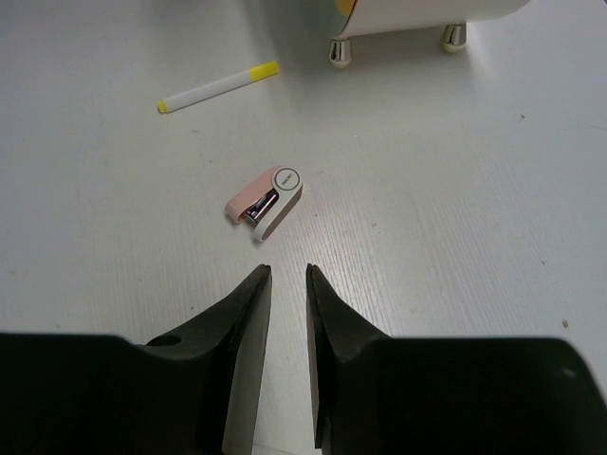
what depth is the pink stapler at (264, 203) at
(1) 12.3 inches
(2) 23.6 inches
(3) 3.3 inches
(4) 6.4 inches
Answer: (1)
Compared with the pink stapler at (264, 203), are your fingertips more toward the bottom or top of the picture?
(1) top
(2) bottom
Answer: (2)
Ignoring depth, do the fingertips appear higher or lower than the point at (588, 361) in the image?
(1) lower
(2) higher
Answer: (2)
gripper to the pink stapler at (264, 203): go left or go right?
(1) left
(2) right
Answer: (1)
